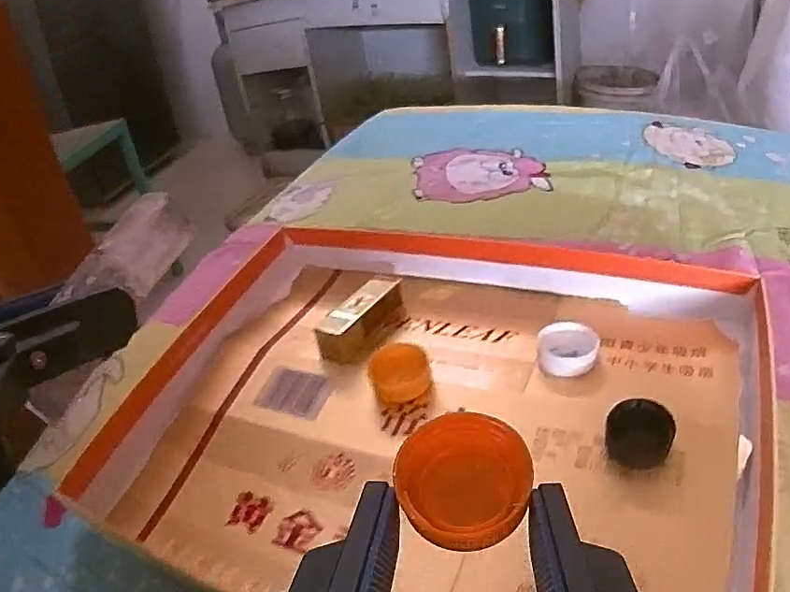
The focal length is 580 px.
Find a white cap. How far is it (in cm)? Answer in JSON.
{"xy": [566, 348], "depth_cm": 28.3}
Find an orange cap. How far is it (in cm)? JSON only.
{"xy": [466, 479], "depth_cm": 12.4}
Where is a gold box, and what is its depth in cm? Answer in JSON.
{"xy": [360, 318], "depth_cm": 30.4}
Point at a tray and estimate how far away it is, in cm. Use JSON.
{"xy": [526, 257], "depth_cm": 32.3}
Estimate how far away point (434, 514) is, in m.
0.121
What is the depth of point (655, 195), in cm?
41.4
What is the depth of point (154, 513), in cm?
24.5
